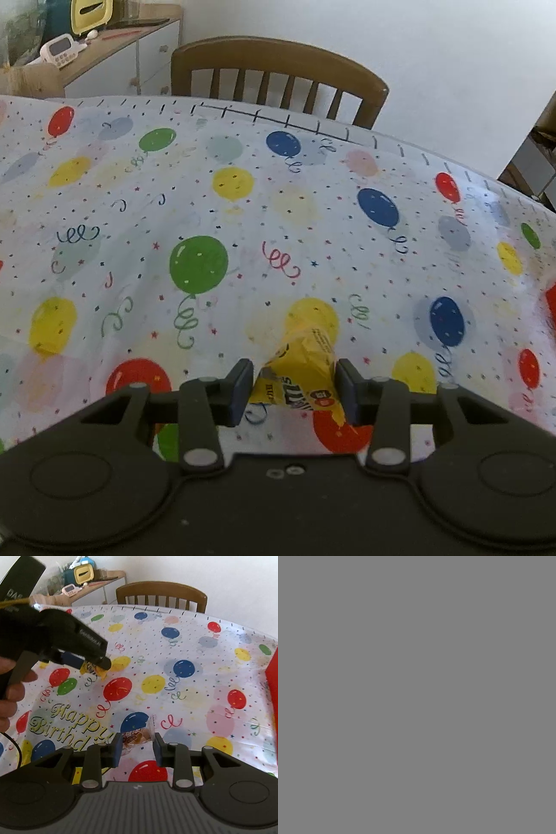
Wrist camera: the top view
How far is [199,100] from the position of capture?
0.356m

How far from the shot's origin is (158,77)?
0.707 metres

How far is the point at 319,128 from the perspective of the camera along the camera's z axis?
1.179ft

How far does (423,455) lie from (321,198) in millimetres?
231

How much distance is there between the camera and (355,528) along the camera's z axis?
0.040m

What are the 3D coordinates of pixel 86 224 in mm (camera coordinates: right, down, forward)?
(-160, -46, 229)

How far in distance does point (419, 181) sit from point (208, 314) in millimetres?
288

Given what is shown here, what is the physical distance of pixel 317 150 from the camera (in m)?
0.333

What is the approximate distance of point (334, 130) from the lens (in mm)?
364

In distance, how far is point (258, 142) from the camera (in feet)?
1.059

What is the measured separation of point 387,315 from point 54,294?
0.248 metres

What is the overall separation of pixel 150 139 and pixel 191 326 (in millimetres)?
227

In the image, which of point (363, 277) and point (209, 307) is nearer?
point (209, 307)

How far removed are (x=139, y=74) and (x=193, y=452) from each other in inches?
32.06

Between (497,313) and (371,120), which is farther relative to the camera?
(371,120)

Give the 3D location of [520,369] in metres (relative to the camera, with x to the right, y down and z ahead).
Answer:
(0.217, 0.081, 0.217)

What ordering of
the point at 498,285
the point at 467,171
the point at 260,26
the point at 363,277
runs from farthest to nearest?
the point at 260,26 → the point at 467,171 → the point at 498,285 → the point at 363,277

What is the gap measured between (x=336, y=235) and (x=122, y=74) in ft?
2.019

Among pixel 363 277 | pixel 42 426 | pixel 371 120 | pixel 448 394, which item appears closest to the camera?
pixel 448 394

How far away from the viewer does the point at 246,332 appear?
0.664 ft

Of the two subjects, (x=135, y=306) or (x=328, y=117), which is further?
(x=328, y=117)

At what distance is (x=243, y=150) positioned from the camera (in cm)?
31.1

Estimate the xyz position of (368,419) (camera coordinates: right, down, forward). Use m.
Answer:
(0.030, 0.047, 0.096)
